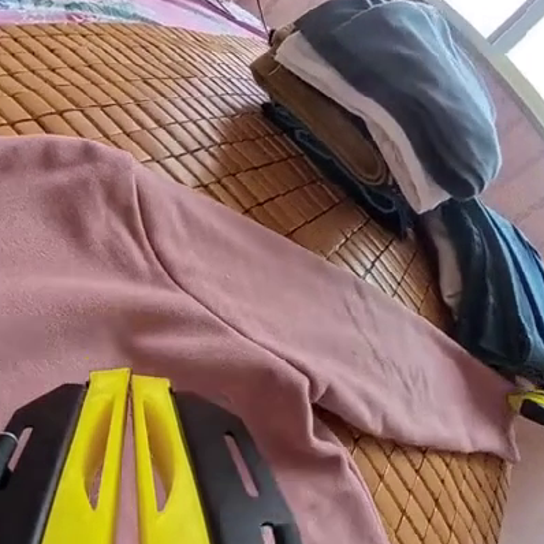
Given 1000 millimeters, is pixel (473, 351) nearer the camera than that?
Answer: yes
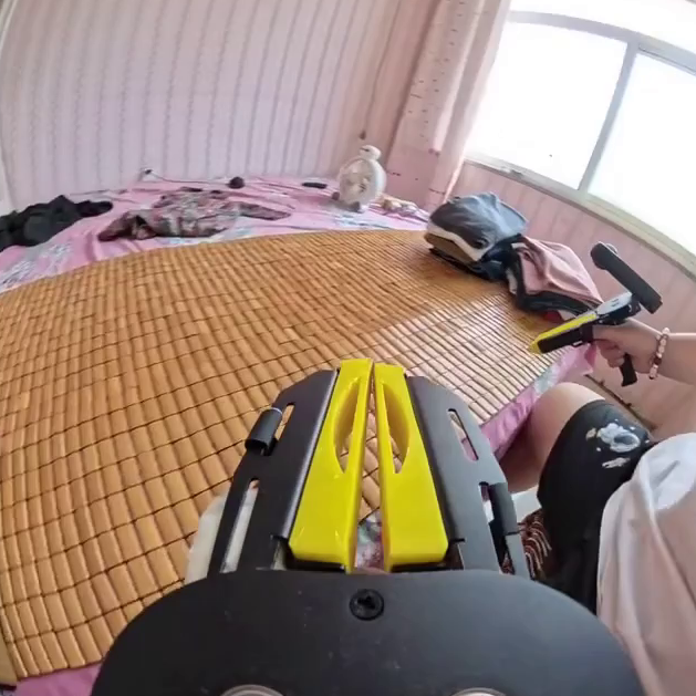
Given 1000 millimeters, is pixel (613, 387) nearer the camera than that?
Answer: no
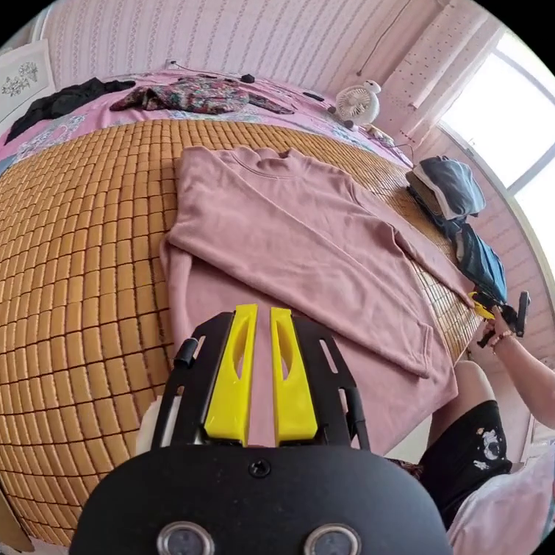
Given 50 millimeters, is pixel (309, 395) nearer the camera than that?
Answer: no
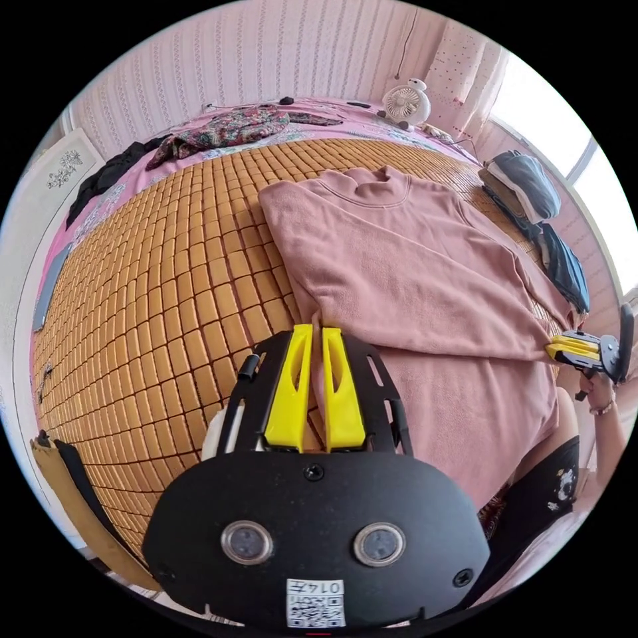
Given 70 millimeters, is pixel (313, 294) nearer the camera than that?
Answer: no
